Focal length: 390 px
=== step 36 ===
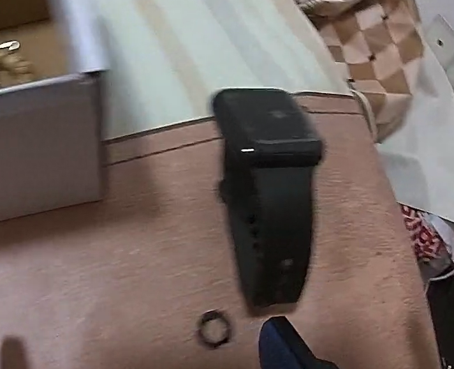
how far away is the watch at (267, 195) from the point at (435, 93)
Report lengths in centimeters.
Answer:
roughly 66.5 centimeters
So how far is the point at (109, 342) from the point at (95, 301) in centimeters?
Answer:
roughly 1.6 centimeters
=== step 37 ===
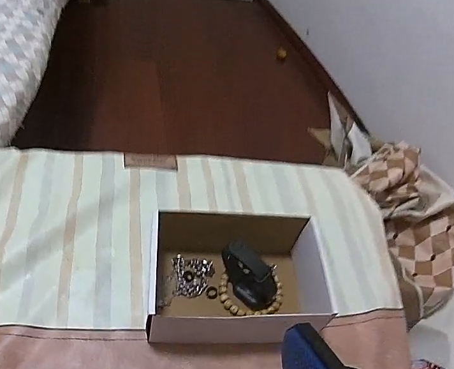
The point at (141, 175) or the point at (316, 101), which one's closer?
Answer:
the point at (141, 175)
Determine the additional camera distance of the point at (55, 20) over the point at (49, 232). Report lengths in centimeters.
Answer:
roughly 54.0 centimeters
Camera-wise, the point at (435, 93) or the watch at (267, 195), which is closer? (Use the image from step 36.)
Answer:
the watch at (267, 195)
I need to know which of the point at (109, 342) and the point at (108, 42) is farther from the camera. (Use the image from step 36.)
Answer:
the point at (108, 42)
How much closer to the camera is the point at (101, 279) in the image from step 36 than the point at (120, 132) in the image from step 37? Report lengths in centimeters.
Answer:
113.3 centimeters
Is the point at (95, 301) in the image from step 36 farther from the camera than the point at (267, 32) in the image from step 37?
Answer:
no
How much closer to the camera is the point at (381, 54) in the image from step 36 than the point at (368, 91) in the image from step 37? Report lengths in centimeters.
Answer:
78.2 centimeters
